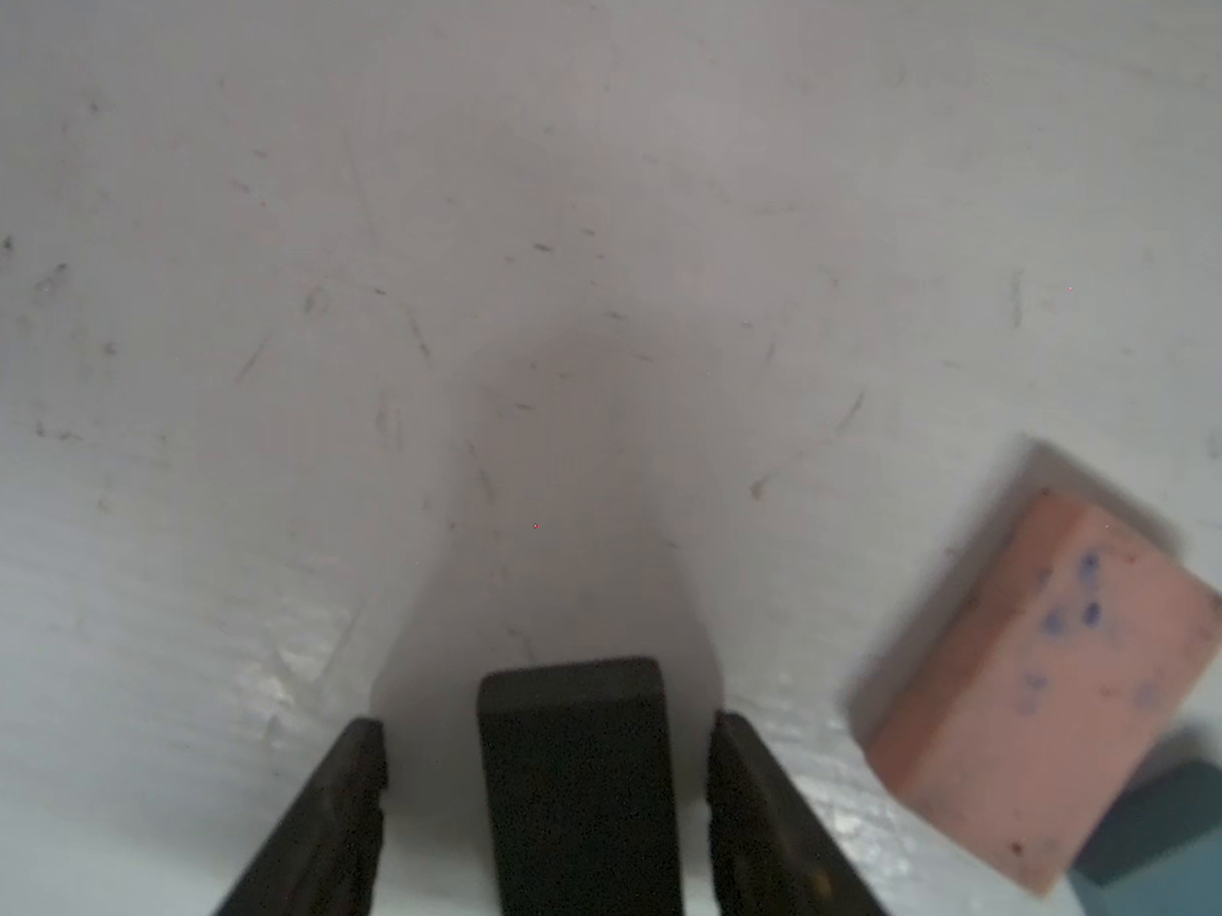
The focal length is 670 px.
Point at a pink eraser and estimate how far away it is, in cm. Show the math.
Position in the image: (1088, 633)
Edges: (946, 833), (1149, 544)
Span in the image = √((1149 − 946)² + (833 − 544)²) = 353 px
Real span ≈ 4.2 cm
Distance from the camera = focal length × real span / span in the image = 670 × 4.2 / 353 = 8.0 cm
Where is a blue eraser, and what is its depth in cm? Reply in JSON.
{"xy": [1187, 882], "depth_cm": 8.6}
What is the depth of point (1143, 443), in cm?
8.8
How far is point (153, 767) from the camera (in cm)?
9.5
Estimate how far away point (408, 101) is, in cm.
8.6
